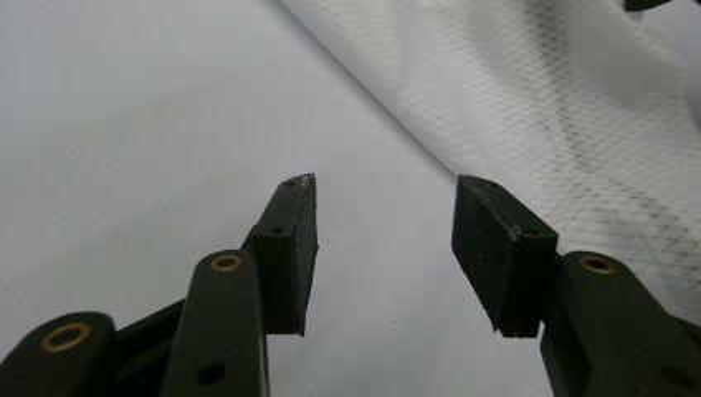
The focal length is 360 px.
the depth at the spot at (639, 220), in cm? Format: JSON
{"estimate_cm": 23.0}
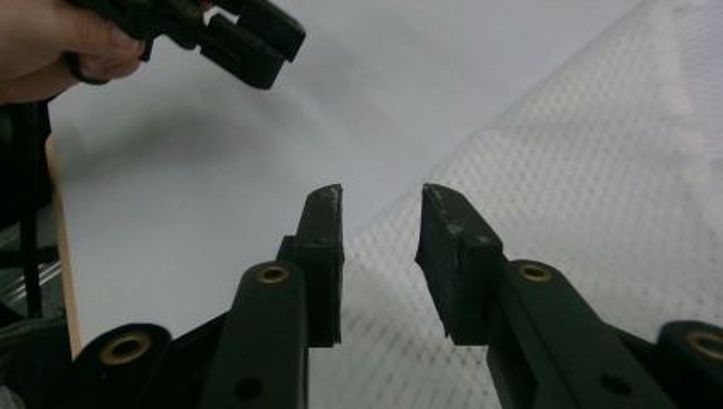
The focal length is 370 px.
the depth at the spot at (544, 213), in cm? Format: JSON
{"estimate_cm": 19.7}
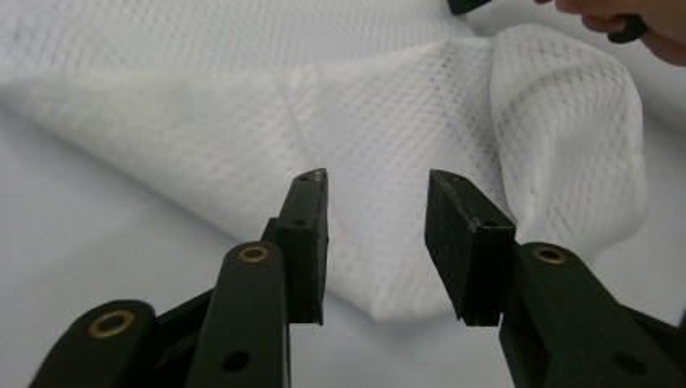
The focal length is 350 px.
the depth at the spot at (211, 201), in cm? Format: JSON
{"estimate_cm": 15.9}
